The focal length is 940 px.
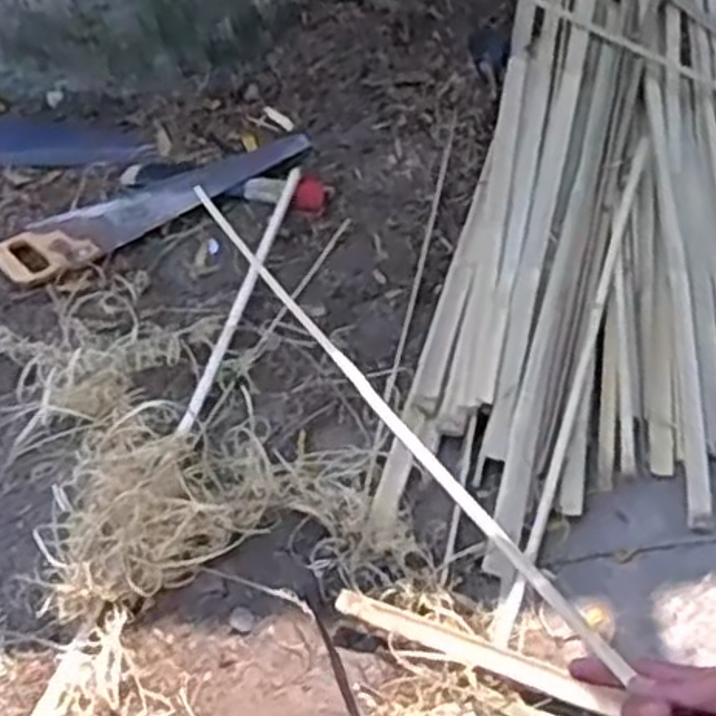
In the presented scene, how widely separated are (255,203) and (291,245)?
4.36 inches

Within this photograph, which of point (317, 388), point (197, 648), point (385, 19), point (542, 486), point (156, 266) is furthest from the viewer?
point (385, 19)

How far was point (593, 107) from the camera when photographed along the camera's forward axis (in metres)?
1.575

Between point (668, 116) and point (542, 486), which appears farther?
point (668, 116)

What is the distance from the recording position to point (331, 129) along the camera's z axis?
163.3 cm

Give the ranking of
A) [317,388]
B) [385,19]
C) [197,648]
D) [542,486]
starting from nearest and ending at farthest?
1. [197,648]
2. [542,486]
3. [317,388]
4. [385,19]

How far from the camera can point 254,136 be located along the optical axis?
1.629 m

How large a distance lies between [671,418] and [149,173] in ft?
3.017

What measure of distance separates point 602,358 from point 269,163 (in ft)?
2.139

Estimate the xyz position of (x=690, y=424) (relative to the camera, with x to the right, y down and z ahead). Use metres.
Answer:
(0.454, 0.093, 1.253)

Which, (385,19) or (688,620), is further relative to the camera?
(385,19)

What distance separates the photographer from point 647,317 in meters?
1.346

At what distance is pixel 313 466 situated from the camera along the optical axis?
4.015ft

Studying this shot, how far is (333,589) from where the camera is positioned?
111.2 cm

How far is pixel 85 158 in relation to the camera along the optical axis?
159.9 cm

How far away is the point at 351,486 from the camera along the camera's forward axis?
1206 mm

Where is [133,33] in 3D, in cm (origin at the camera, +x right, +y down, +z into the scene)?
(-37.8, -54.7, 168.3)

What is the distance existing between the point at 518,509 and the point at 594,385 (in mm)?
211

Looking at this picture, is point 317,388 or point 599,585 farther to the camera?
point 317,388

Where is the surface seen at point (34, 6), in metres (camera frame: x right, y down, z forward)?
(-0.529, -0.572, 1.643)

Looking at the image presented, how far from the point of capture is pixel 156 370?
133.4cm

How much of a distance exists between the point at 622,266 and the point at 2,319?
0.917 metres

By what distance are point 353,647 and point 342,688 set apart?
0.172 feet
